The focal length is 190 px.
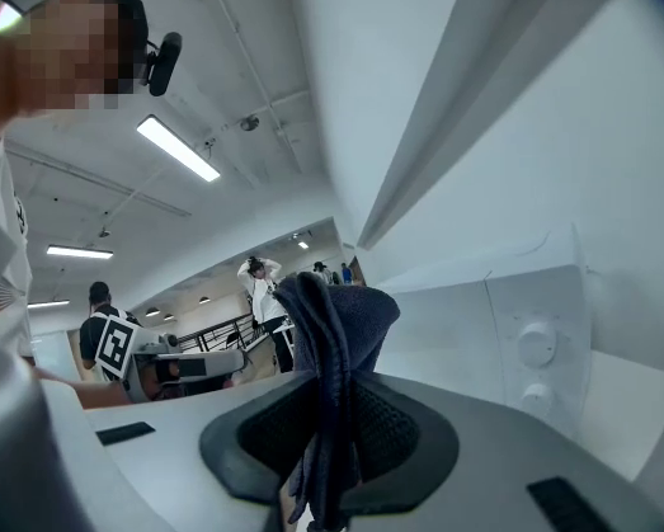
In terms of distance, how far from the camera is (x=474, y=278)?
0.193 metres

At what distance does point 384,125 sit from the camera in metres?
0.733

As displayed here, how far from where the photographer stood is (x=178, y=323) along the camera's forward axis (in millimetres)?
5002

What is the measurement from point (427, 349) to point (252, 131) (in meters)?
2.961

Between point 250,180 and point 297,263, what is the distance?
275.2 cm

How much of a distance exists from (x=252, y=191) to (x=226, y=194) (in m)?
0.524

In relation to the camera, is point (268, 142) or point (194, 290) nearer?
point (268, 142)

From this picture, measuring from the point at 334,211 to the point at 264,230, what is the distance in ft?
4.215

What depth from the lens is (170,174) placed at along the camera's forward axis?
2.248 m

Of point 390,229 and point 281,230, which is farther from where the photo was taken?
point 281,230

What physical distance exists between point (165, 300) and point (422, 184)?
7.271m

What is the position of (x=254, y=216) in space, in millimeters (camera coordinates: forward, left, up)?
(3320, 1404, 907)

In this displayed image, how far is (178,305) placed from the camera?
16.513 ft

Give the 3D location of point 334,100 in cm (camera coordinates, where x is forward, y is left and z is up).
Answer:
(118.9, -1.2, 123.0)

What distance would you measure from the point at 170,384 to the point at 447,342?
34.8 cm

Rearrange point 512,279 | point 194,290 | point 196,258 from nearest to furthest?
point 512,279, point 196,258, point 194,290

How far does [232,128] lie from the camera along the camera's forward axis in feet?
6.526

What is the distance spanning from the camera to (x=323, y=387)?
0.090 m

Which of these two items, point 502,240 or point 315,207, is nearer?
point 502,240

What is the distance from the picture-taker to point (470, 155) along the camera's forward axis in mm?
548

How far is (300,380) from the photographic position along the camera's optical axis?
8.7 cm

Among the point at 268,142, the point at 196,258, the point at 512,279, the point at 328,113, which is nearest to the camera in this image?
the point at 512,279

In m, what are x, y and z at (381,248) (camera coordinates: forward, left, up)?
(2.305, -0.606, 0.221)
